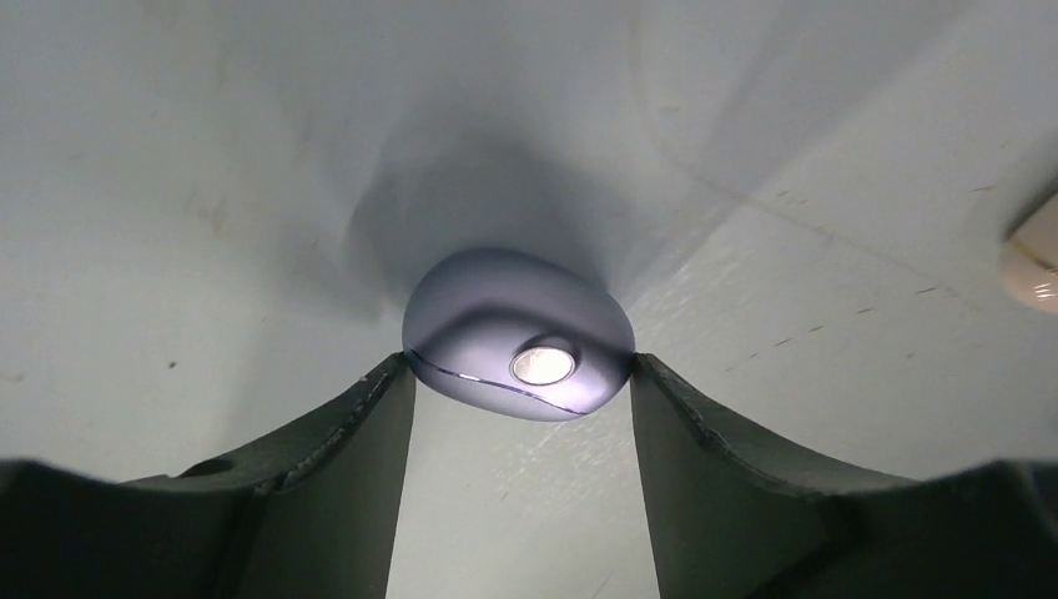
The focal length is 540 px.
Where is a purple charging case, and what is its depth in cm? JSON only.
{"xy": [518, 338], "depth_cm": 13.5}
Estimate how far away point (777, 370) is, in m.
0.19
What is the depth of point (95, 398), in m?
0.17
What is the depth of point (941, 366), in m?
0.20
